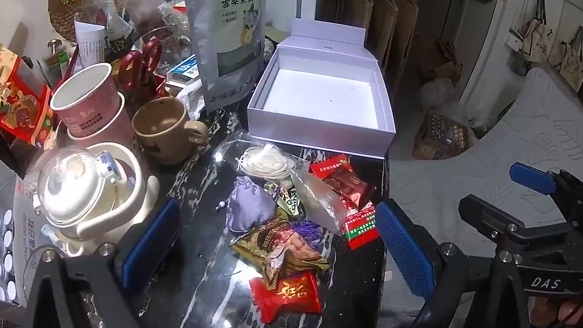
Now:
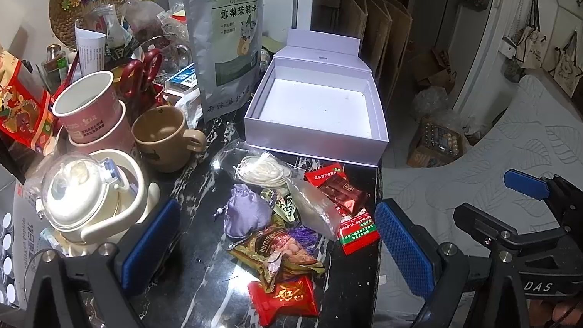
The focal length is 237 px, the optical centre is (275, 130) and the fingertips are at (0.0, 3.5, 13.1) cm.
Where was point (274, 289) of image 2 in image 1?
[276, 286]
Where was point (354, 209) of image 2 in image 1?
[360, 202]
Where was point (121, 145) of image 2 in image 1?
[120, 138]
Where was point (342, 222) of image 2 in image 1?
[348, 216]
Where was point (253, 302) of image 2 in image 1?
[255, 299]
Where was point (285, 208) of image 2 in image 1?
[289, 202]
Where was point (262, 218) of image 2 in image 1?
[264, 212]
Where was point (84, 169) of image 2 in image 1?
[80, 163]
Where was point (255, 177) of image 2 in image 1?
[258, 169]
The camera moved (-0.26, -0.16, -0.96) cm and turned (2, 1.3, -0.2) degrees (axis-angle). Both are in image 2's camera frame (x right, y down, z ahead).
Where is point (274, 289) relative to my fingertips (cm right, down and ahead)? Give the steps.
Match in image 1: (276, 286)
Lens distortion: too large to triangulate
Estimated depth ≈ 20.0 cm
Right of the camera ≈ -0.1 cm
Down from the camera ≈ 16.1 cm
From the fingertips = (right, down, depth) - fingertips = (-0.1, 16.1, 20.0) - (0.0, 3.5, 13.1) = (-0.1, 12.6, 6.9) cm
Between the fingers? no
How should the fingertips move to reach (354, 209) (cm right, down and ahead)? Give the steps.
Match in image 1: (360, 202)
Lens distortion: small
With the camera's turn undone = (360, 202) rotated by (-2, -1.3, 0.2) degrees = (355, 211)
Shift in y = 211 - 209 = 2 px, too small to triangulate
Estimated depth ≈ 28.4 cm
Right of the camera ≈ 10.3 cm
Down from the camera ≈ 10.4 cm
From the fingertips = (right, down, depth) - fingertips = (10.3, 10.4, 28.4) - (0.0, 3.5, 13.1) = (10.3, 6.9, 15.3) cm
Between the fingers? no
